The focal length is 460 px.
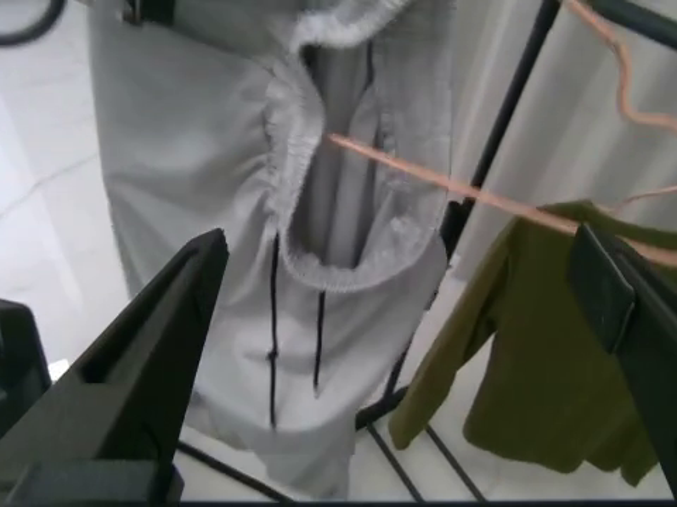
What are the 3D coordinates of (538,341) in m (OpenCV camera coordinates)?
(0.285, 0.125, 0.635)

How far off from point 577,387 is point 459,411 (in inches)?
27.81

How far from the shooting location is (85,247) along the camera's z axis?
5.041 feet

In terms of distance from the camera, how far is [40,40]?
2450 millimetres

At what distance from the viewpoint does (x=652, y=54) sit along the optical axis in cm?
100.0

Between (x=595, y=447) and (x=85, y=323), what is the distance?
4.303 ft

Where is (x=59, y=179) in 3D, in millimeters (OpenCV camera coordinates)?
(-1027, -275, 1736)

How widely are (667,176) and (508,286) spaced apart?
2.468 ft

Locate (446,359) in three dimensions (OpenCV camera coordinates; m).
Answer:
(0.163, 0.159, 0.679)

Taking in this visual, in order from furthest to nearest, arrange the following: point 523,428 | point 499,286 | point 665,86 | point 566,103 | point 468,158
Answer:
point 468,158 > point 566,103 > point 665,86 > point 523,428 > point 499,286

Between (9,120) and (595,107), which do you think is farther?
(9,120)

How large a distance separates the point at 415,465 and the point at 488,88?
44.97 inches

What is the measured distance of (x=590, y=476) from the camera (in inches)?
48.11

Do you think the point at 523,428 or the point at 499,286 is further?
the point at 523,428

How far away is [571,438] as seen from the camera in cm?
75.9

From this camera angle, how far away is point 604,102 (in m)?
1.15

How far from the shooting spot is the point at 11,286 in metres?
1.39

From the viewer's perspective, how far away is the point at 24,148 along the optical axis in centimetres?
182.6

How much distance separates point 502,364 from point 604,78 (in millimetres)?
896

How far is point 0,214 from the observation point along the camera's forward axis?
1.58 meters

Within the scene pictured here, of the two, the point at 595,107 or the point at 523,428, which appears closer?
the point at 523,428

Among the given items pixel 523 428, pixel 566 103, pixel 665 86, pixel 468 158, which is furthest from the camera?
pixel 468 158

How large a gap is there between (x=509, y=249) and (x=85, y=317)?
4.111 ft
